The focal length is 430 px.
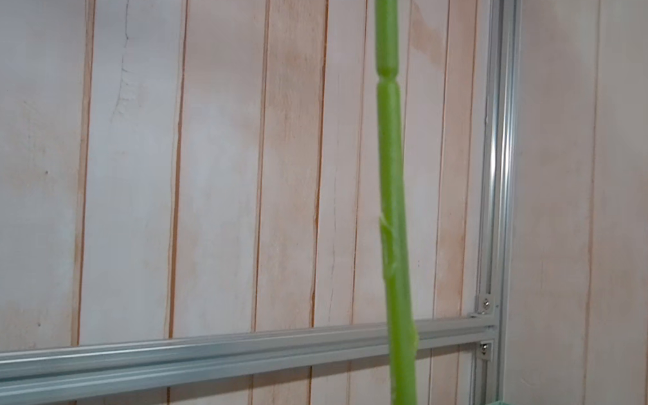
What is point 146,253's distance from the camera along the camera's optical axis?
0.388 m

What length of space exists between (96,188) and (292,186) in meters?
0.164

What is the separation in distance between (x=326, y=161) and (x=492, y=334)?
12.94 inches

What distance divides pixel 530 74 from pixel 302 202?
0.396 m

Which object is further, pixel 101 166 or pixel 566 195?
pixel 566 195

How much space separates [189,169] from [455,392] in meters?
0.434

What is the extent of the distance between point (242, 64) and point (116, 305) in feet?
0.743

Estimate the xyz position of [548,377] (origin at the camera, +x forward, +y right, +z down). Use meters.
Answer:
(0.523, 0.304, 0.223)

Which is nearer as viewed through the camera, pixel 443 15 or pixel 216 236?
pixel 216 236

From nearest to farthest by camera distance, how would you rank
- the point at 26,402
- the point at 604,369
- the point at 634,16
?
the point at 26,402, the point at 604,369, the point at 634,16

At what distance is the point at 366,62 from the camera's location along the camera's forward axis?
516 mm

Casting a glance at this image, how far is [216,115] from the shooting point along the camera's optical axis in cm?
42.6

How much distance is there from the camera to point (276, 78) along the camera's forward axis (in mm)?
458

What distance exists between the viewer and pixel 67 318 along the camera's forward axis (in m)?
0.356

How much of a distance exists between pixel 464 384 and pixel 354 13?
0.474 metres

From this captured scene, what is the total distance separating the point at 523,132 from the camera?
1.988ft

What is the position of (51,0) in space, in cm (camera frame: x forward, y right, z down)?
(37.1, -18.9, -13.2)

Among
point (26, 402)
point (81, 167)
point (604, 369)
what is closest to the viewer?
point (26, 402)

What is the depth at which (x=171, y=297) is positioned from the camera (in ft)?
1.292

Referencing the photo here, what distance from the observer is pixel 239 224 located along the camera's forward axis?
42.9 cm

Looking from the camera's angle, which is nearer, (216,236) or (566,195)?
(216,236)

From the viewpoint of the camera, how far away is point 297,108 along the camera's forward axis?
0.469 m

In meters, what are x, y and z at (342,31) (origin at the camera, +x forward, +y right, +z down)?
(0.501, 0.025, -0.174)
